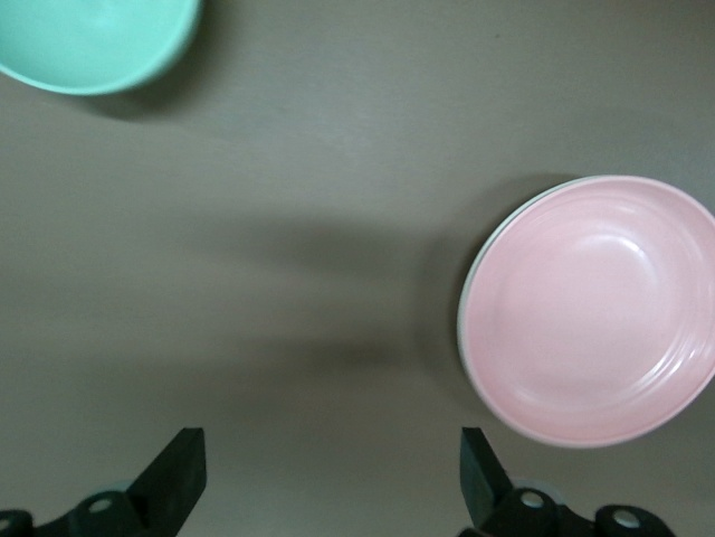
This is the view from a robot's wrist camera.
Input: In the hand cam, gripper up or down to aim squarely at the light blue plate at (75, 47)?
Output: up
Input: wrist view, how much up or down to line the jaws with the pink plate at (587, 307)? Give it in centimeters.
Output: 2.3 up
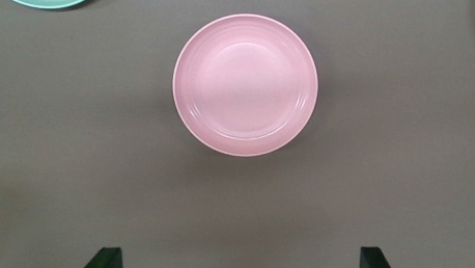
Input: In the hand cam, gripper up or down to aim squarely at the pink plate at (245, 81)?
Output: up
